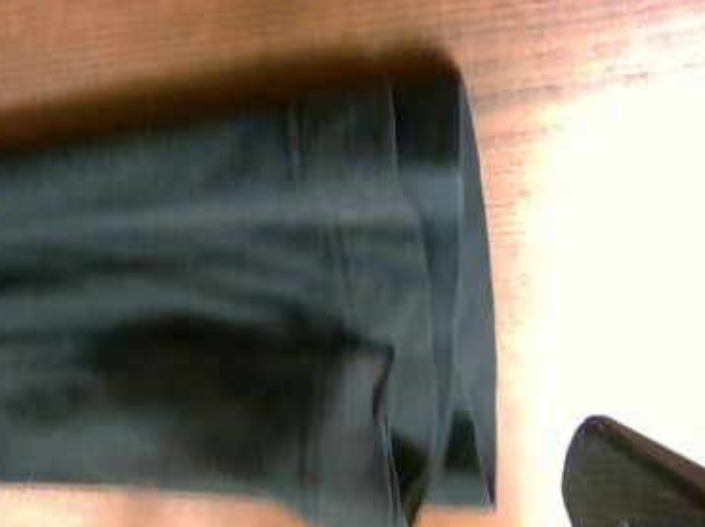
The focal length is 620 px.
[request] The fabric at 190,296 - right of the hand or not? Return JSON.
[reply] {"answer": false}
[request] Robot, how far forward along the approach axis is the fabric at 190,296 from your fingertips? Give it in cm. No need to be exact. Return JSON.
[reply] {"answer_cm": 10}
